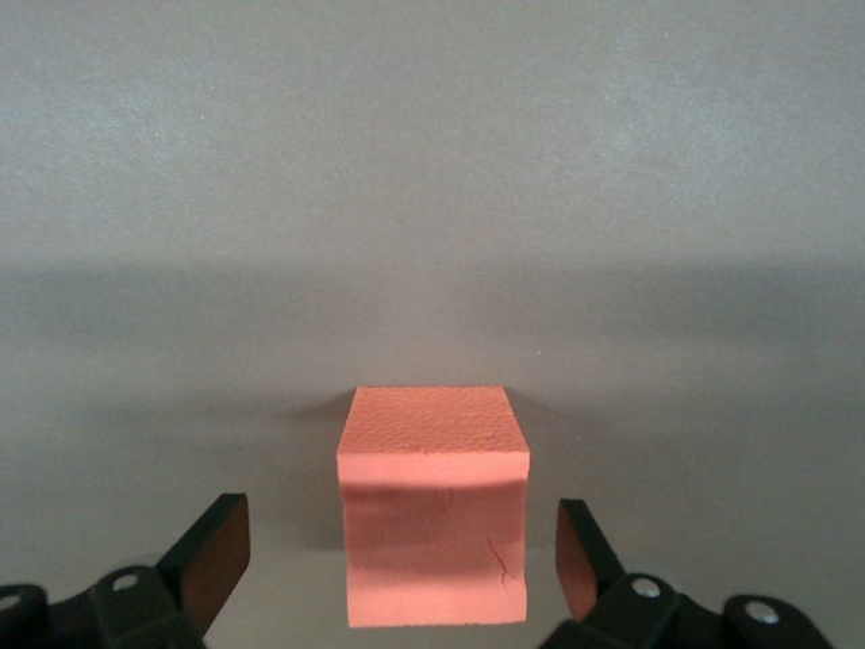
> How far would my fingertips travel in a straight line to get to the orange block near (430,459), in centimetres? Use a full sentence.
The Euclidean distance from the gripper fingertips to the orange block near (430,459) is 3.1 cm.
